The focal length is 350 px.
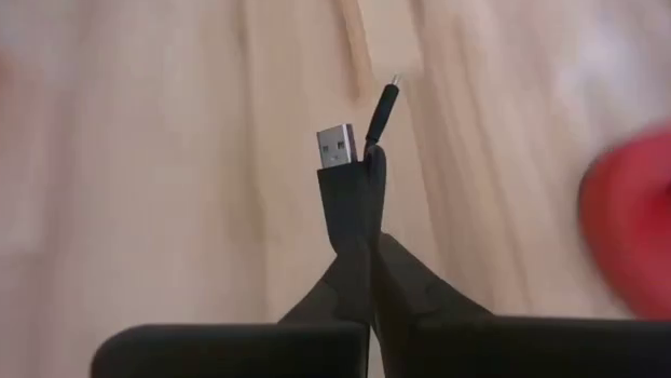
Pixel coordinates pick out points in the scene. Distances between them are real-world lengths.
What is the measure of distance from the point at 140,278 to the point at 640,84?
38.2 cm

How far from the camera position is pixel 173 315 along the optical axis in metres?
0.203

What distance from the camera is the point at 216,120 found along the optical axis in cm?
24.6

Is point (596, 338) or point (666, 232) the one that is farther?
point (666, 232)

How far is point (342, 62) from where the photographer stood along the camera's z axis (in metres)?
0.266

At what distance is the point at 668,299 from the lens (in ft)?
0.637

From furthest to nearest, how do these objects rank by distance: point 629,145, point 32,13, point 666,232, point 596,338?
point 32,13 → point 629,145 → point 666,232 → point 596,338

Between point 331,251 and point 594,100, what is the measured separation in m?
0.228

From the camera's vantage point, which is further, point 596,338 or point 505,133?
point 505,133

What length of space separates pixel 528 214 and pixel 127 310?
0.844ft

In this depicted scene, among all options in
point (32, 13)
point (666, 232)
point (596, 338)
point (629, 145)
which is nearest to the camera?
point (596, 338)

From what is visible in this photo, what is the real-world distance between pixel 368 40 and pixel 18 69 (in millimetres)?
261

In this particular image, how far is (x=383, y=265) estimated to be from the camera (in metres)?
0.083

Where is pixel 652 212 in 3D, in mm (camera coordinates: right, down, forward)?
(189, 14, 207)

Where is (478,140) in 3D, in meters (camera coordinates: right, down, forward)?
(0.101, -0.034, 0.248)

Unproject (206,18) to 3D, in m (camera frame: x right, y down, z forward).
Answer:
(-0.102, -0.135, 0.276)

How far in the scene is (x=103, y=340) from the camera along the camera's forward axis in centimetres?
19.8

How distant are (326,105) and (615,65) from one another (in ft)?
0.757

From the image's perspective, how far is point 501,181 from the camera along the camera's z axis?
0.238 meters

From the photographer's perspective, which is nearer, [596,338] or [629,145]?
[596,338]

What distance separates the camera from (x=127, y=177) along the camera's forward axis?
230mm

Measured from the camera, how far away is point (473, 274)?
21.7cm

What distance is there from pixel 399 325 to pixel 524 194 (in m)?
0.202
